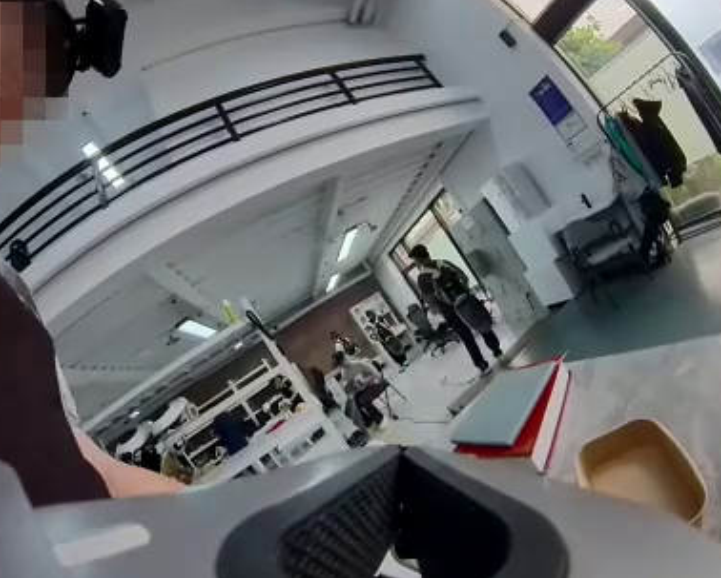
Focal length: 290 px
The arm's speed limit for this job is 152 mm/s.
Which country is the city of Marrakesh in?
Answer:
Morocco
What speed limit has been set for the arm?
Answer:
The arm's speed limit is 152 mm/s.
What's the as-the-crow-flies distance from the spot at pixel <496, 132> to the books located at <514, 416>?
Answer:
approx 11.6 ft
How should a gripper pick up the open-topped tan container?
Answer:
Gently, by pinching one of its side walls.
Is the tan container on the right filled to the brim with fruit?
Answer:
No, it looks empty.
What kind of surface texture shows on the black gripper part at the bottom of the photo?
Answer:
It has a fine, dark, textured grid-like surface.
